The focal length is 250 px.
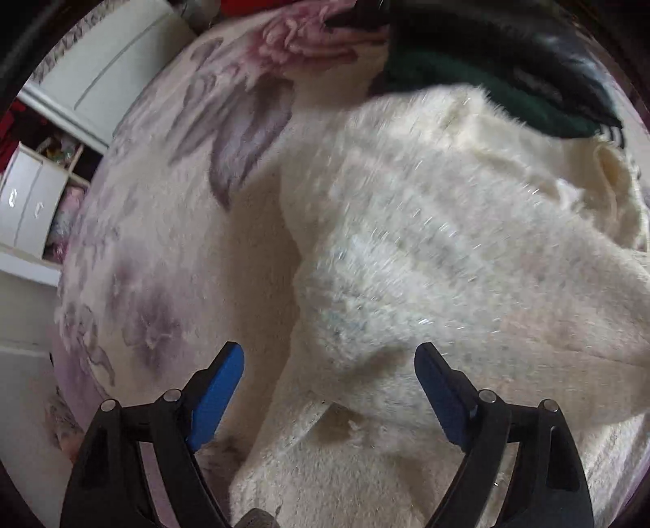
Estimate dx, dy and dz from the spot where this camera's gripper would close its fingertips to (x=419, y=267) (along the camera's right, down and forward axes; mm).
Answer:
(54, -39, 8)

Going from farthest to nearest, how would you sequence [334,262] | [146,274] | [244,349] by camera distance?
[146,274] > [244,349] > [334,262]

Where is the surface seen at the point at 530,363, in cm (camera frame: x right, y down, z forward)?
(13.7, 5.9, 12.2)

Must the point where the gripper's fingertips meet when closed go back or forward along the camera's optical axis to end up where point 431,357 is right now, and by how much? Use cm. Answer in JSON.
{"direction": "back", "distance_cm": 3.5}

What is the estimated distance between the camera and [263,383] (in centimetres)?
19.6

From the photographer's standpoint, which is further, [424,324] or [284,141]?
[284,141]

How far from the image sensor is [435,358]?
0.309 feet

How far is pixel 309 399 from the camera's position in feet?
0.507

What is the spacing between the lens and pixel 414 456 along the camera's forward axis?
0.140m

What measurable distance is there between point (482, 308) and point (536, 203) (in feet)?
0.307

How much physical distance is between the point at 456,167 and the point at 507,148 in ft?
0.248

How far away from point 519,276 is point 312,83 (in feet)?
1.072

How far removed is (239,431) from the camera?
0.629 ft

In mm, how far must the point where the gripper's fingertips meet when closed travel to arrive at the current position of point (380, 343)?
29

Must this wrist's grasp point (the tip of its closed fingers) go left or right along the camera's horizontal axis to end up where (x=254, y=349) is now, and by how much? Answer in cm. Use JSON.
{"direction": "left", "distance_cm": 6.2}

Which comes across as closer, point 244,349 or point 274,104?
point 244,349

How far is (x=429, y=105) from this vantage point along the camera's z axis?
0.484ft

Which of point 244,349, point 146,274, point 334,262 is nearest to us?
point 334,262

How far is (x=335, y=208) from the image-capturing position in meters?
0.140

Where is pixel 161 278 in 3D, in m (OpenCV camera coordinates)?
(-0.199, 0.004, 0.259)

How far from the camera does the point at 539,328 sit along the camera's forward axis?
4.93 inches

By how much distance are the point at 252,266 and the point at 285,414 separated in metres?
0.130

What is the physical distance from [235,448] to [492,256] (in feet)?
0.877

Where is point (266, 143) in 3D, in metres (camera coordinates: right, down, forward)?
(-0.068, -0.151, 0.257)

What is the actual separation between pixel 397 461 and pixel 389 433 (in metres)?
0.029

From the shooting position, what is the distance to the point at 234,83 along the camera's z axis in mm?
327
